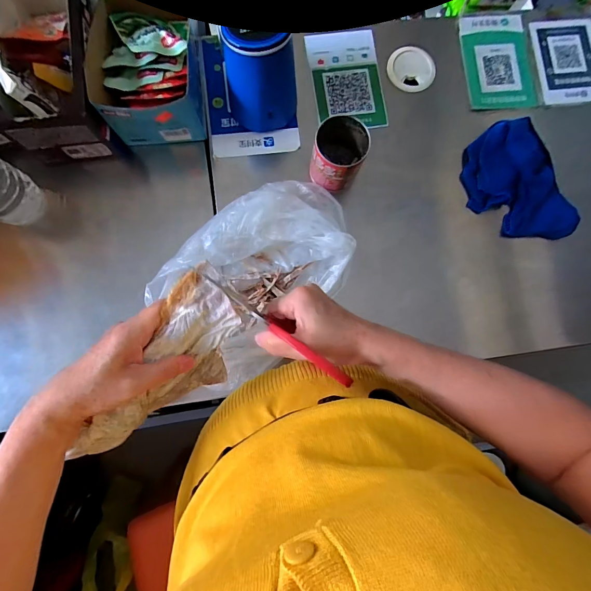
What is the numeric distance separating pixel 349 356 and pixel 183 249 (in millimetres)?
229

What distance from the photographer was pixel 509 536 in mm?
129

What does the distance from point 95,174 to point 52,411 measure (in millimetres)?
382

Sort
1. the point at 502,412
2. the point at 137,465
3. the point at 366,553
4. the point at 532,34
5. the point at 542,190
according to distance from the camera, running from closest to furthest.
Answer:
the point at 366,553
the point at 502,412
the point at 542,190
the point at 532,34
the point at 137,465

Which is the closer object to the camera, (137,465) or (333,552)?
(333,552)

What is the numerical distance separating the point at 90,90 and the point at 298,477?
44.3 centimetres

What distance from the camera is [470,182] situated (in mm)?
453

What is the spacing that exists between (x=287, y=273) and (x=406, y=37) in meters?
0.40

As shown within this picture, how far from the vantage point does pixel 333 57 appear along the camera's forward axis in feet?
1.53

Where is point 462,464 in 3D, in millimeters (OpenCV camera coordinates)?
(120, 121, 235)

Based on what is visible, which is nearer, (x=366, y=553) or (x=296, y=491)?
(x=366, y=553)

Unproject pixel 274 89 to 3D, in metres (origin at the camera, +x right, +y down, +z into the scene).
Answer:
(-0.024, -0.245, 0.388)

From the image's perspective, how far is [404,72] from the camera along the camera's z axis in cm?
47.0

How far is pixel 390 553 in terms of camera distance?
12.5cm

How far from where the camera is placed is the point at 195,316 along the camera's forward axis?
290 mm

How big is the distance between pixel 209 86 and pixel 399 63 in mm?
273

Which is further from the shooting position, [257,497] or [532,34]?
[532,34]

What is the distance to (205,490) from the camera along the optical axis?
0.819ft

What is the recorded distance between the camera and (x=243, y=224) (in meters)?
0.37

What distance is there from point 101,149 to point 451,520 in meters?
0.50

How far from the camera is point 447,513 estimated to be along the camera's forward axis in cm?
13.5

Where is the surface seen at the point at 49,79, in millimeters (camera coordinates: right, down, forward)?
(-287, -252, 381)

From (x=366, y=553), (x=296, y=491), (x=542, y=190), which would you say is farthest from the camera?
(x=542, y=190)
